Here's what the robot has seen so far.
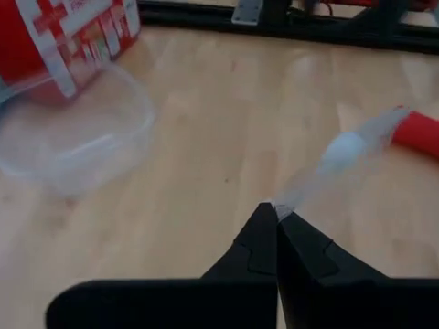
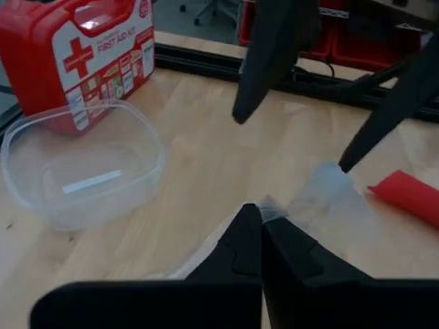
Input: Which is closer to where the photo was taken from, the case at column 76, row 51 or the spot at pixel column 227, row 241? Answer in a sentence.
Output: Of the case at column 76, row 51 and the spot at pixel column 227, row 241, the shallower in depth is the spot at pixel column 227, row 241.
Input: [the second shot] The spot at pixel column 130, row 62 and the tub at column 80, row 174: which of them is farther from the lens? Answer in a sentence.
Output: Comparing how far the spot at pixel column 130, row 62 and the tub at column 80, row 174 are from the camera, the farther is the spot at pixel column 130, row 62.
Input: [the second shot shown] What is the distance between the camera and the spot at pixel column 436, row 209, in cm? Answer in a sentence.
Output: The range from the camera to the spot at pixel column 436, row 209 is 36.5 centimetres.
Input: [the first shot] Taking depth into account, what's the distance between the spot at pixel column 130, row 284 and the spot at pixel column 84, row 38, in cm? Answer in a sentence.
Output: The distance from the spot at pixel column 130, row 284 to the spot at pixel column 84, row 38 is 47.8 centimetres.
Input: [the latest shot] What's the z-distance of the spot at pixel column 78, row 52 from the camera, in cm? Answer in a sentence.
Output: The spot at pixel column 78, row 52 appears at a camera distance of 38.9 centimetres.
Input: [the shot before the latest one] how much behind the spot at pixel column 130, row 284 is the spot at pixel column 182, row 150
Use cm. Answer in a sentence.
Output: The extra depth of the spot at pixel column 182, row 150 over the spot at pixel column 130, row 284 is 34.9 centimetres.
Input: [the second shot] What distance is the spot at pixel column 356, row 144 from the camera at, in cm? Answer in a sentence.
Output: Looking through the camera, the spot at pixel column 356, row 144 is about 10.5 centimetres away.
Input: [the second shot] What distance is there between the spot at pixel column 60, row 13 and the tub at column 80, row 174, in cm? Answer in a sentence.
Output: The spot at pixel column 60, row 13 and the tub at column 80, row 174 are 19.7 centimetres apart.
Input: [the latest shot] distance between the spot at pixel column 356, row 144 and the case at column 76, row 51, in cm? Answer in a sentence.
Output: The distance from the spot at pixel column 356, row 144 to the case at column 76, row 51 is 38.9 centimetres.
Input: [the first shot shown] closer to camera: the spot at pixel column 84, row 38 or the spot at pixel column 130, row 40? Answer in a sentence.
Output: In the comparison between the spot at pixel column 84, row 38 and the spot at pixel column 130, row 40, the closer to the camera is the spot at pixel column 84, row 38.
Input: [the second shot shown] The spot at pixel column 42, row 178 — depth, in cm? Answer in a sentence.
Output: From where the picture was taken, the spot at pixel column 42, row 178 is about 38.9 centimetres away.
